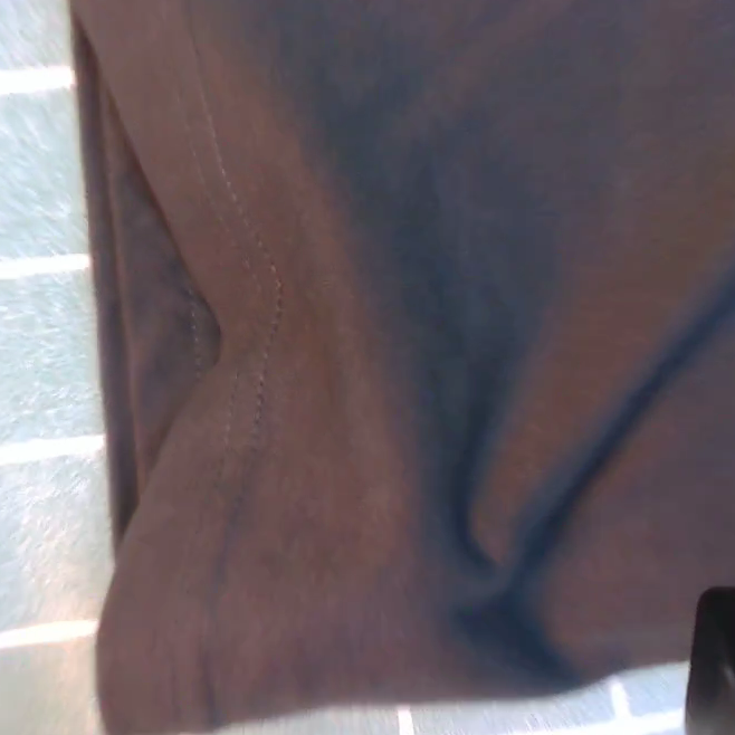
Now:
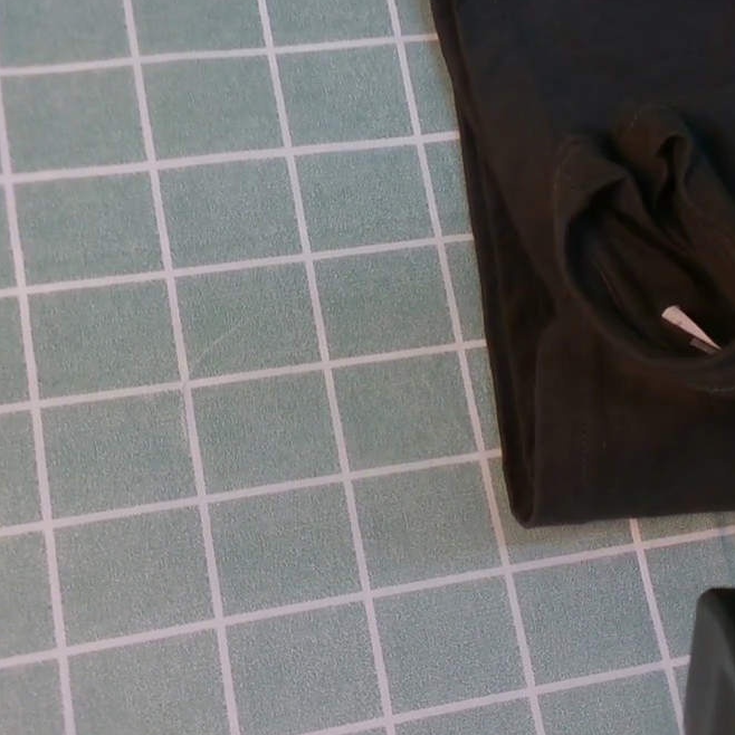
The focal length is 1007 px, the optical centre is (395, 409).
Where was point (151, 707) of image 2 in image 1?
out of view
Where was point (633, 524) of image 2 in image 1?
out of view
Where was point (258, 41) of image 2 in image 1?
out of view
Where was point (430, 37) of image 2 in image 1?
out of view
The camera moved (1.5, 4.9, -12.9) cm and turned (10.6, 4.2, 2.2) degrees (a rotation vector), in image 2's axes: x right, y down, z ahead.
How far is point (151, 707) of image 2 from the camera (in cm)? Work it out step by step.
Same point in image 1: out of view, so can't triangulate
Depth by eye: about 31.5 cm
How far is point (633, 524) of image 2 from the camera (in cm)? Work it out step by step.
Same point in image 1: out of view, so can't triangulate
Depth by eye: about 34.9 cm
